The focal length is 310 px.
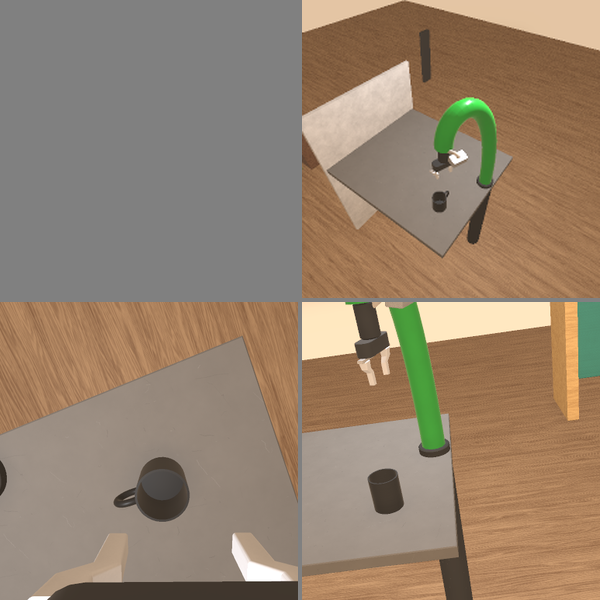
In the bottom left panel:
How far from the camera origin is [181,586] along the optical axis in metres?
0.086

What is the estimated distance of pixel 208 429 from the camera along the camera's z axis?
0.459 m

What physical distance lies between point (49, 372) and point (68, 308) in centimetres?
24.3

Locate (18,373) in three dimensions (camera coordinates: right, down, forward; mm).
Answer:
(-490, -292, 1171)

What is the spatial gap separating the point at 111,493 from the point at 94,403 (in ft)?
0.461

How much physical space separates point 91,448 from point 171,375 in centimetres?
16.3

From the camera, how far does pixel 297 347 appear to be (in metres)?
1.108

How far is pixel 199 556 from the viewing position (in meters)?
0.494

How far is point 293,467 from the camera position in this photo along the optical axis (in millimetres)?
1182

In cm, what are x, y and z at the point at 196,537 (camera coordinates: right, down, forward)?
(7.5, 13.8, 48.8)

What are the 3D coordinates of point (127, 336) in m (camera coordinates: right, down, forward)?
(-0.079, -0.423, 1.130)

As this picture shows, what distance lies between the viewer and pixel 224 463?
466 millimetres

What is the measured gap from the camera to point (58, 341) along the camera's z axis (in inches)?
45.09

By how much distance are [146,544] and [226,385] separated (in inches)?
11.00

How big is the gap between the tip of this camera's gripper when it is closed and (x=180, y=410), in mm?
327

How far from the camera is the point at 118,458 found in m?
0.473

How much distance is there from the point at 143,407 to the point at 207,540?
0.768 ft

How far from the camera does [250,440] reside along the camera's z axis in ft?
1.505

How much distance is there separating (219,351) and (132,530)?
0.306 meters
